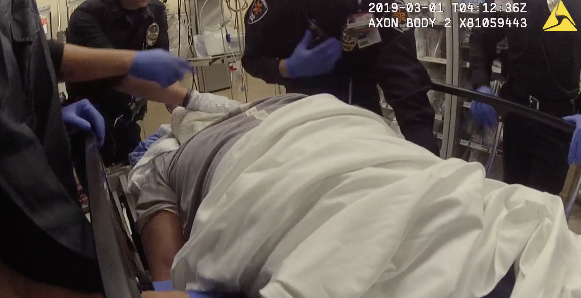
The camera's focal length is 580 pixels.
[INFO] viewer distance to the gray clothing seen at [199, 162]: 174.7 cm
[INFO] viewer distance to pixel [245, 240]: 139.4 cm
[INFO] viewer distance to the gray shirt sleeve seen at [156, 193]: 183.2 cm
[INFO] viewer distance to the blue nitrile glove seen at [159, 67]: 175.5 cm
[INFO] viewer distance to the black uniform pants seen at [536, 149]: 257.3 cm
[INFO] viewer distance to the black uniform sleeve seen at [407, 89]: 232.1 cm
